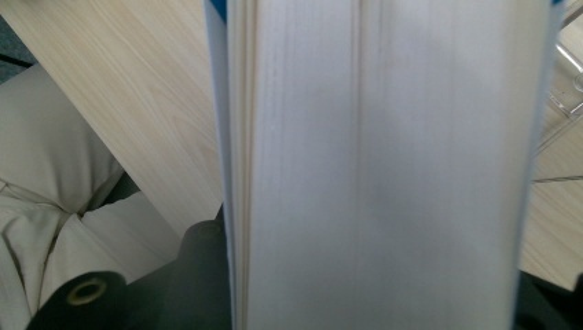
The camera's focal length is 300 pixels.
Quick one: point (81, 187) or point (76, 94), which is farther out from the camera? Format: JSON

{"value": "point (81, 187)"}

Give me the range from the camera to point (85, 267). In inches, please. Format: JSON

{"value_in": 14}

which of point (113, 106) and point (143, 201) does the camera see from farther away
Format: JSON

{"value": "point (143, 201)"}

